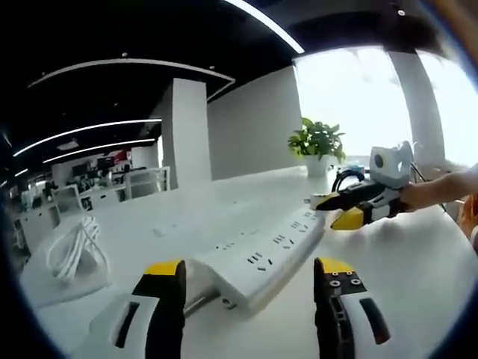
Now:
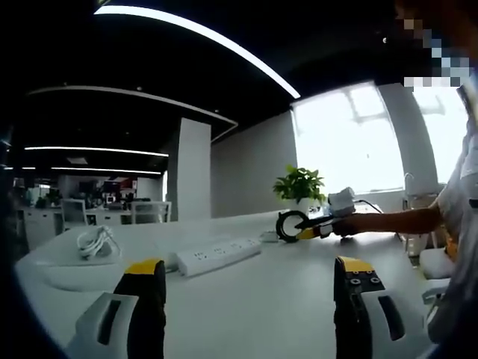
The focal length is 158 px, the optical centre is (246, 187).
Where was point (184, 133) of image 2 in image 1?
[176, 94]
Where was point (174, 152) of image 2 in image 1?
[167, 116]
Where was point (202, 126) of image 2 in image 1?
[196, 85]
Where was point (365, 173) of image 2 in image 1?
[374, 134]
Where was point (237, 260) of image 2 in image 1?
[306, 252]
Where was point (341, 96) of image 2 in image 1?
[349, 55]
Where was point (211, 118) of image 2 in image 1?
[206, 76]
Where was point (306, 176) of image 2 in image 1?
[324, 131]
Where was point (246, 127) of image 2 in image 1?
[245, 83]
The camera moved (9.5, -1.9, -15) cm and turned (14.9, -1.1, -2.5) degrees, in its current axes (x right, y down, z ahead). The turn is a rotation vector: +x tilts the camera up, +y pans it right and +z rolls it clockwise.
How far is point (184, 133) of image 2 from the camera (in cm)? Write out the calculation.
In image 1: (176, 94)
Lens distortion: too large to triangulate
Depth ≈ 277.5 cm
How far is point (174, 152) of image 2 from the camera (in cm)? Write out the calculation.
In image 1: (167, 116)
Lens distortion: too large to triangulate
Depth ≈ 282.4 cm
